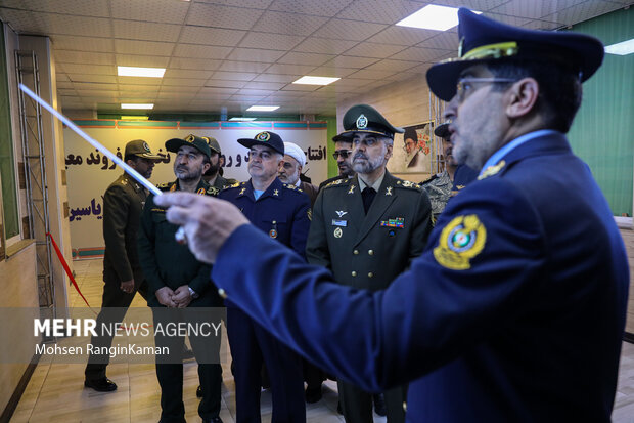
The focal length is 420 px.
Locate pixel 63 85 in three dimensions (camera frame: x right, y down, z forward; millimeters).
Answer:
(-4250, -2112, 7016)

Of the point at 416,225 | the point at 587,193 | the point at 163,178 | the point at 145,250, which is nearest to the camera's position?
the point at 587,193

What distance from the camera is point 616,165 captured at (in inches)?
158

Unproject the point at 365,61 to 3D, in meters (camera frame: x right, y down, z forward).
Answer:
(0.69, -2.12, 5.95)

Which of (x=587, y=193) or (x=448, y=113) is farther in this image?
(x=448, y=113)

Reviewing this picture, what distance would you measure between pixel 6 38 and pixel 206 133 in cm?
609

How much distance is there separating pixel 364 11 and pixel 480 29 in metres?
3.73

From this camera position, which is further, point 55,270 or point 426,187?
point 55,270

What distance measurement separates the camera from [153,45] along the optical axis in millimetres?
4973

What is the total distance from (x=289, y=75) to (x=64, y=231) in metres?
4.03

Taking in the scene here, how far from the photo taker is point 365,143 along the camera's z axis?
2.32 metres

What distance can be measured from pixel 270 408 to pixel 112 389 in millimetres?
1166

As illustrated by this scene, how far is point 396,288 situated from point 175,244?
2124 mm

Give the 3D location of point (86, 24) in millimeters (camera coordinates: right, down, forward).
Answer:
(-2322, -1885, 4207)

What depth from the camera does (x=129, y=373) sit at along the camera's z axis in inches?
128

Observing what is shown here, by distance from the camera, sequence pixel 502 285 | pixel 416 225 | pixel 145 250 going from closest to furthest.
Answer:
pixel 502 285
pixel 416 225
pixel 145 250

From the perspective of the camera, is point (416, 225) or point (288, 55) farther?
point (288, 55)

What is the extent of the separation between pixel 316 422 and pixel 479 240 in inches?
93.1

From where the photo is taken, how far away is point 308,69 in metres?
6.33

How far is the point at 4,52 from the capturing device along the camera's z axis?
362 centimetres

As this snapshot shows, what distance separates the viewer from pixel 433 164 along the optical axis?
6.42 m

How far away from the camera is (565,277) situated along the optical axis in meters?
0.55

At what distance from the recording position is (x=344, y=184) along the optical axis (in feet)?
7.68
